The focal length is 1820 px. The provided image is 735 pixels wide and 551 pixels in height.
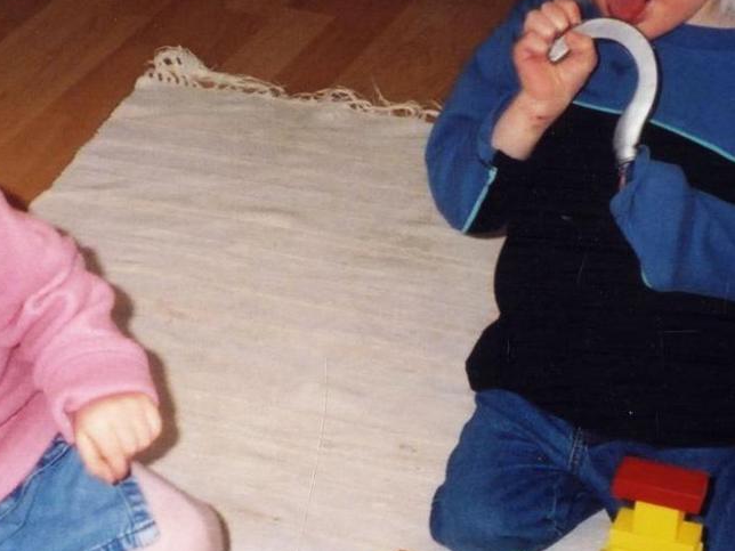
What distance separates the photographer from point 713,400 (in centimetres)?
148

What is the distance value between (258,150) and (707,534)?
840 mm

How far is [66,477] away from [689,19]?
22.5 inches

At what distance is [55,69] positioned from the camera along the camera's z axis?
2275 mm

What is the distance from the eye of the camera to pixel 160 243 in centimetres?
193

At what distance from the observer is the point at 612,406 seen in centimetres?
149

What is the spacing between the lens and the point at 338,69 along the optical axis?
2.30 meters

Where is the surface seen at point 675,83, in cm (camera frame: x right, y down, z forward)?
(23, -14, 139)

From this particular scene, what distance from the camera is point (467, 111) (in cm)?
144

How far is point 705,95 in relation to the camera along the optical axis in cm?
138

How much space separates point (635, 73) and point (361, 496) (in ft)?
1.48

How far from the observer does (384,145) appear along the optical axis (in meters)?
2.12

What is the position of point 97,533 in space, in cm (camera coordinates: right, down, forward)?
(-18, 17, 121)

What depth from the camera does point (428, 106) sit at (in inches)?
86.9

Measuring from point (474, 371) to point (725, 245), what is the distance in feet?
0.93

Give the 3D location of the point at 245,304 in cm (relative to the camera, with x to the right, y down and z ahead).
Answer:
(-12, 3, 184)

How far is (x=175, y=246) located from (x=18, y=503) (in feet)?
2.36

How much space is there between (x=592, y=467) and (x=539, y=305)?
143 mm
